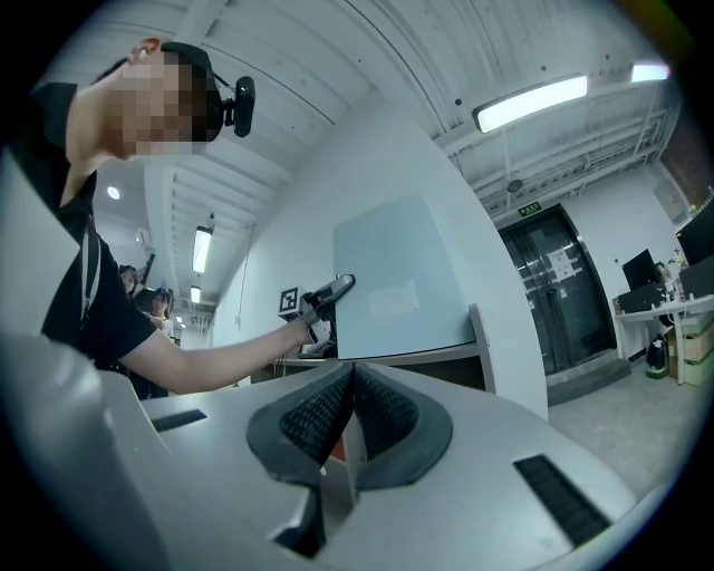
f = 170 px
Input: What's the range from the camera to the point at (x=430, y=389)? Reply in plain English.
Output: Close to 7.1 centimetres.
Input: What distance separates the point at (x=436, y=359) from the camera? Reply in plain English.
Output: Roughly 21.1 centimetres.
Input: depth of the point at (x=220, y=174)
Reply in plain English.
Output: The depth is 124.9 centimetres.
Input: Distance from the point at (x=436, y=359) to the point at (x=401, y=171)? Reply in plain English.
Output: Roughly 56.0 centimetres.
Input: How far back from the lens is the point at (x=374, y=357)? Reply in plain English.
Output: About 28.5 centimetres from the camera.
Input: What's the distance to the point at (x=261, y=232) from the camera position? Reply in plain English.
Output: I'd estimate 154.9 centimetres.
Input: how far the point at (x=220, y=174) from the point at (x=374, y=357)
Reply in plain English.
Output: About 211.3 centimetres.
